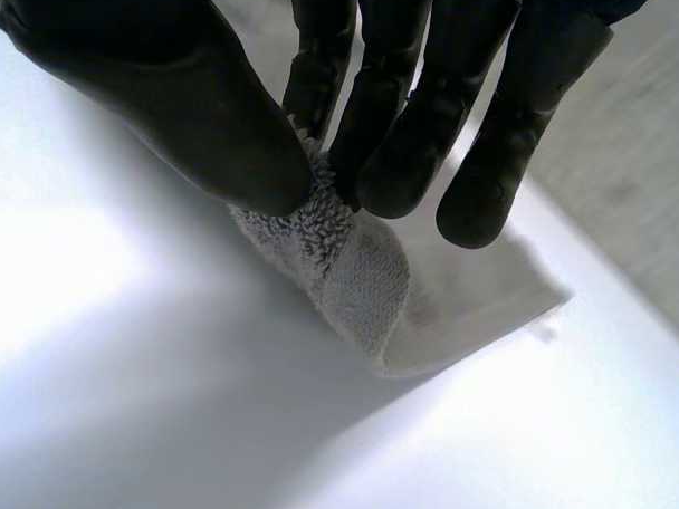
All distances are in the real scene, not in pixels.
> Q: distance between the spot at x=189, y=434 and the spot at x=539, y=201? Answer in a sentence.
It's about 573 mm.
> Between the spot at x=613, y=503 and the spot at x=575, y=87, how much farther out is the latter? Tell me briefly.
Roughly 334 mm.
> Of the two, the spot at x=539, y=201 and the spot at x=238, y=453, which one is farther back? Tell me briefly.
Farther: the spot at x=539, y=201
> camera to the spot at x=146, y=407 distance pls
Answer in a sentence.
It's about 143 mm away.
